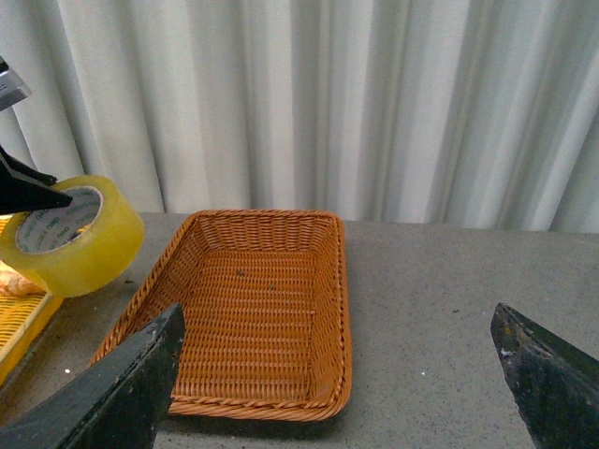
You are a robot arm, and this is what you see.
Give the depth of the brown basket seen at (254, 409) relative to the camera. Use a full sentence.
The depth of the brown basket seen at (254, 409) is 31 centimetres.
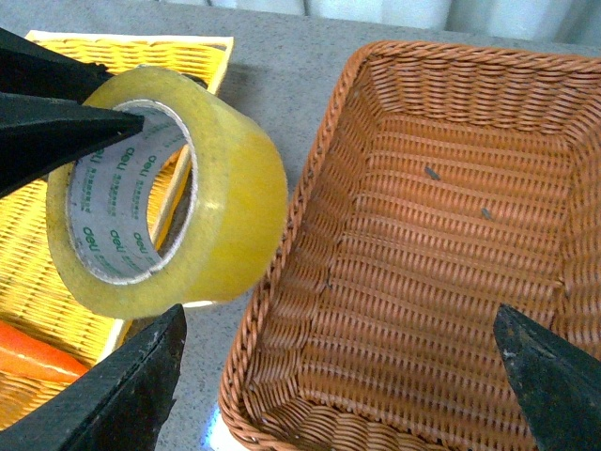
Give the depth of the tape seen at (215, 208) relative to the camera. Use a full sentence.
The depth of the tape seen at (215, 208) is 14 centimetres.
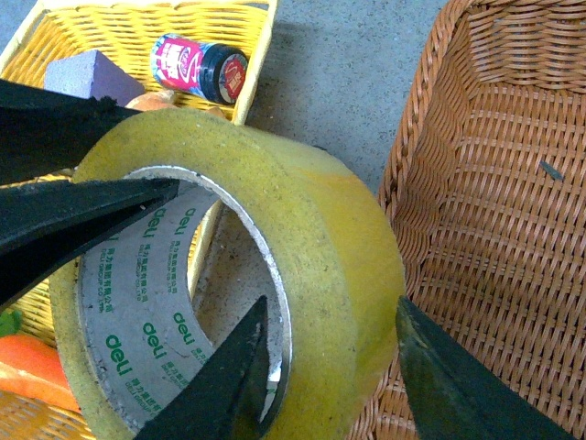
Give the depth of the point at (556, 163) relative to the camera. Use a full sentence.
The depth of the point at (556, 163) is 24 centimetres.
